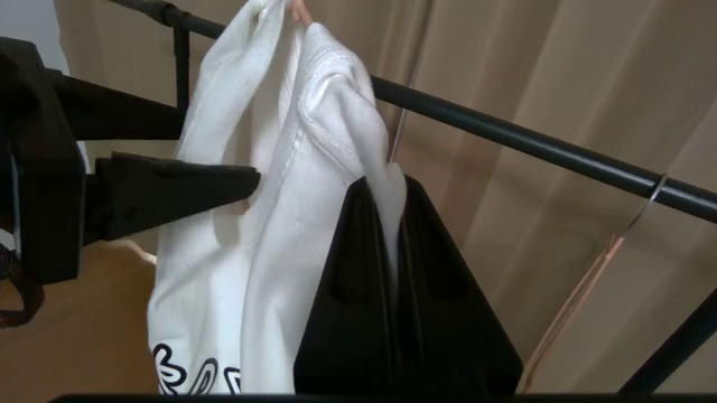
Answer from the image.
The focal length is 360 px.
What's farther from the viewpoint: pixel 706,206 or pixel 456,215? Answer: Pixel 456,215 is further away.
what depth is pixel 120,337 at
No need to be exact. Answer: That's 1.22 meters.
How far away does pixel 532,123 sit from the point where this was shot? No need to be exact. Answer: Somewhere near 0.55 meters.
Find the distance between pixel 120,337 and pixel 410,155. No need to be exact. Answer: About 1.19 meters.
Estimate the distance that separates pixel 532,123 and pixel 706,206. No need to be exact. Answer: About 0.29 meters, straight-line.
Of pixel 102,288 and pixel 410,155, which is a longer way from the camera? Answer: Farther: pixel 102,288
